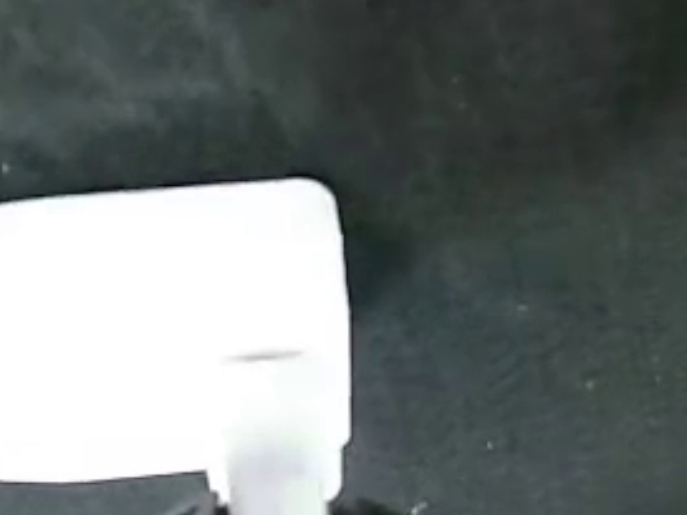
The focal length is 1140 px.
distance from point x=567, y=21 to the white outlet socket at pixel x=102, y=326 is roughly 5.7 centimetres
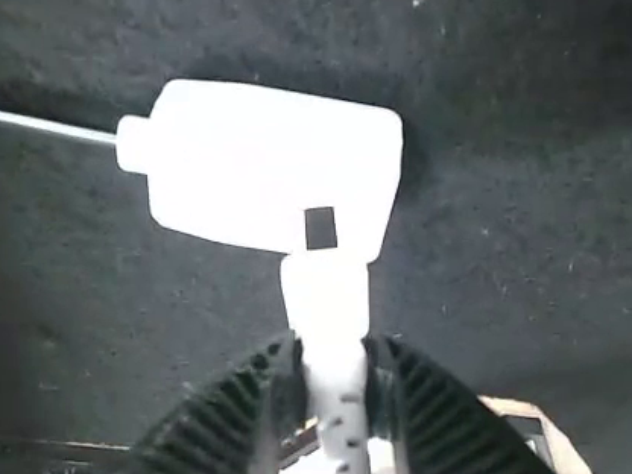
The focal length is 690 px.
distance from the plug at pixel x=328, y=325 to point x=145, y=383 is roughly 11.9 centimetres
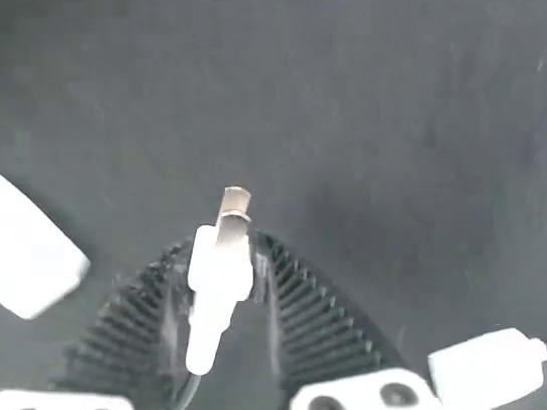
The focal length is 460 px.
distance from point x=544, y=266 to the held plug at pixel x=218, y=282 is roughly 20.2 centimetres
